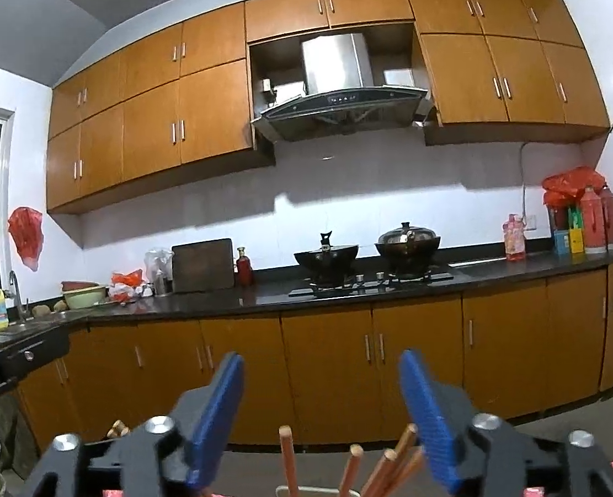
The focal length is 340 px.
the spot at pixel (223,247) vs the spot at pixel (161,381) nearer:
The spot at pixel (161,381)
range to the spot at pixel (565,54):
129 cm
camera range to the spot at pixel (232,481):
121 cm
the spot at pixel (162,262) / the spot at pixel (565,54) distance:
275 cm
